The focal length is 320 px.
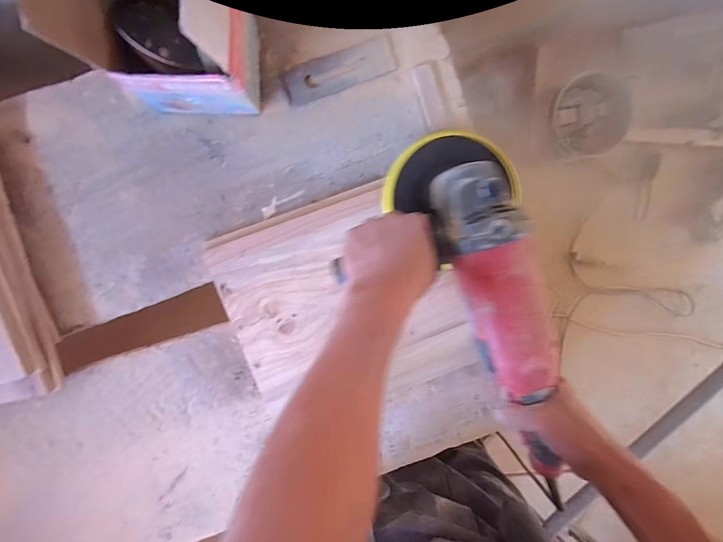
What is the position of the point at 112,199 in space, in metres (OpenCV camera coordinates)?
(-0.335, -0.096, 0.435)

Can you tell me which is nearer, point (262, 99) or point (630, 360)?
point (262, 99)

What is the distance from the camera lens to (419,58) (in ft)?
1.415

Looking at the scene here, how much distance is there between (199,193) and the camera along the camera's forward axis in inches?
17.22

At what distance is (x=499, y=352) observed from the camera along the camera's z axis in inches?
13.78

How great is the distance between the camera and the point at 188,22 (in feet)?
0.905

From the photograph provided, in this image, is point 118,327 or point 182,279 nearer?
point 182,279

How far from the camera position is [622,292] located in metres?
1.247

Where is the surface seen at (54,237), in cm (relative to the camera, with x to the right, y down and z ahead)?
(-42.2, -4.7, 44.6)

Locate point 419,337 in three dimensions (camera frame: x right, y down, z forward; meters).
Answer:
(0.083, 0.095, 0.464)

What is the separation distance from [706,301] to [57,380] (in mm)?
1913

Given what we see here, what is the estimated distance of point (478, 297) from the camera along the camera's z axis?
0.351 metres

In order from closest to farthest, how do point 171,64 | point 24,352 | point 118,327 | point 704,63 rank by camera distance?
point 171,64 → point 24,352 → point 118,327 → point 704,63

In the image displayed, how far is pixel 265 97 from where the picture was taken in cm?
41.9

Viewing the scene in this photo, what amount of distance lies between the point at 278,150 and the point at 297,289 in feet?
0.617

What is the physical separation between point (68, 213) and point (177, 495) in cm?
43.4

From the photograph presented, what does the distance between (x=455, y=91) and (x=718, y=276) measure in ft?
4.895

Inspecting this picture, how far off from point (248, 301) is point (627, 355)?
1.512 m

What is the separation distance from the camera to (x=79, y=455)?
48.3 centimetres

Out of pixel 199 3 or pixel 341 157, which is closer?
pixel 199 3

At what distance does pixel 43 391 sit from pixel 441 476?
0.590 m

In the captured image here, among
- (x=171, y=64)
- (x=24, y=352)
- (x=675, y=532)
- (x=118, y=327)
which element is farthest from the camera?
(x=118, y=327)

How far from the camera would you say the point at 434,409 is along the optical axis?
498 mm
